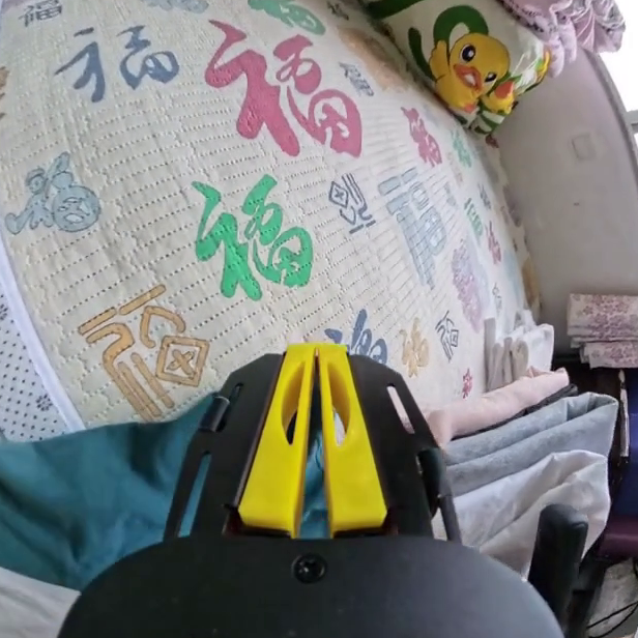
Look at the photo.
(1) How far back from the lens is pixel (201, 398) (metres)?
Solution: 0.201 metres.
(2) From the viewpoint of this shot, is pixel (515, 249) under 1.6 metres away? (Y/N)
Solution: Y.
(3) Which is further into the scene, pixel (521, 156) or pixel (487, 366)?
Solution: Pixel (521, 156).
